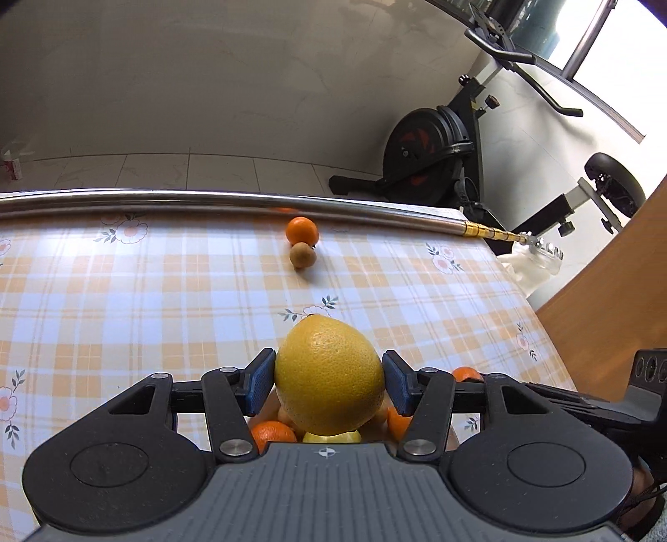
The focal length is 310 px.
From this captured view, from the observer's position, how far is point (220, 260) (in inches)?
12.48

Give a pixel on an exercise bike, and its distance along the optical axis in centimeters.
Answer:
[430,150], 112.9 centimeters

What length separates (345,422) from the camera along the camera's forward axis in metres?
0.124

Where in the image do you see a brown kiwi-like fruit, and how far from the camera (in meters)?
(302, 255), 0.334 meters

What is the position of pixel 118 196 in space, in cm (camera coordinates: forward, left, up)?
(29.0, 24.0, 9.7)

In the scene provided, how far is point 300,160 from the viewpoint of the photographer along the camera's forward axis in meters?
1.437

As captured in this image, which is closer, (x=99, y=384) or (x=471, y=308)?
(x=99, y=384)

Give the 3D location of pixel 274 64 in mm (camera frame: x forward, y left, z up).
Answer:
(1012, 210, 862)

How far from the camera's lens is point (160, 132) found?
3.546 ft

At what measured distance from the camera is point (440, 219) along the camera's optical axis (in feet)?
1.617

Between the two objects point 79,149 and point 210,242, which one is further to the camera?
point 79,149

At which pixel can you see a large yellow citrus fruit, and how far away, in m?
(329, 375), 0.125 m

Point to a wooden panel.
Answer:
(617,292)

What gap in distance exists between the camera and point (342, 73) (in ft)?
3.657

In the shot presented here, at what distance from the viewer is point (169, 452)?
0.178ft

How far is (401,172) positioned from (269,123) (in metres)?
0.616

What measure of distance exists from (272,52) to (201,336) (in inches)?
46.47

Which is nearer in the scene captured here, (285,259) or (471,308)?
(285,259)

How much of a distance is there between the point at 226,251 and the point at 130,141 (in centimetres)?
118.1

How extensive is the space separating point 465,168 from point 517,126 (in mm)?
388

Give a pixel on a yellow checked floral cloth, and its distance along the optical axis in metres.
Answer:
[146,300], 0.256 metres

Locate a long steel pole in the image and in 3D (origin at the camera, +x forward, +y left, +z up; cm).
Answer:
(209, 198), at (33.8, 13.8, 9.7)

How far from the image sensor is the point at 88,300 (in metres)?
0.229
